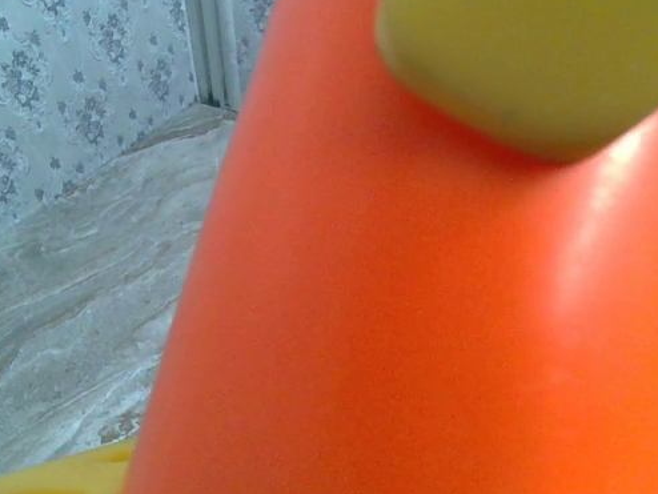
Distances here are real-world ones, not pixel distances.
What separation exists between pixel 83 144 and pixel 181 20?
206 millimetres

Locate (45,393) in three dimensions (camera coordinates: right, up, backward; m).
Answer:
(-0.182, -0.094, -0.342)

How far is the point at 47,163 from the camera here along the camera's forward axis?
1.691 feet

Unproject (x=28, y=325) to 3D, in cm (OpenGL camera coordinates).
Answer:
(-21.6, -5.7, -38.5)

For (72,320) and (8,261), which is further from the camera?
(8,261)

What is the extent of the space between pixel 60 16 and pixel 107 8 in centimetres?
5.8

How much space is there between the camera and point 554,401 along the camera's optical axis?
1.40 inches

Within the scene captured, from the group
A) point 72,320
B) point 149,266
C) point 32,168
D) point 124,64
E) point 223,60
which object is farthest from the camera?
point 223,60

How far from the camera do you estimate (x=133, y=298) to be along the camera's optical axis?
40.7cm

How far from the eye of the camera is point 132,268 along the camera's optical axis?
434 mm

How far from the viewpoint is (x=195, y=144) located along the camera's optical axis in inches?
23.28

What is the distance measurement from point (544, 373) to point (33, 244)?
0.496 meters

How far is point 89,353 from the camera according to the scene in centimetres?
36.7

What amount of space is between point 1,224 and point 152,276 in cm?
16.9

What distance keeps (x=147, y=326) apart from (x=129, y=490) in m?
0.349

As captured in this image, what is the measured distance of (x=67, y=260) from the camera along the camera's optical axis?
17.31 inches

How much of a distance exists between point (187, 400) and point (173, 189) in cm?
49.5

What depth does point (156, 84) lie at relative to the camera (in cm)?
63.2

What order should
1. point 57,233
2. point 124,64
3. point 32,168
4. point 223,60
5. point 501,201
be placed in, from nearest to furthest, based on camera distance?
point 501,201
point 57,233
point 32,168
point 124,64
point 223,60

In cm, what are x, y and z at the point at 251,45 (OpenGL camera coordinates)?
(-9.8, 25.5, -67.7)

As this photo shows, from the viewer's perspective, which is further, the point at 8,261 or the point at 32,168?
the point at 32,168

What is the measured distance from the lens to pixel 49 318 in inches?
15.36

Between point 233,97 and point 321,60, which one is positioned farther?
point 233,97
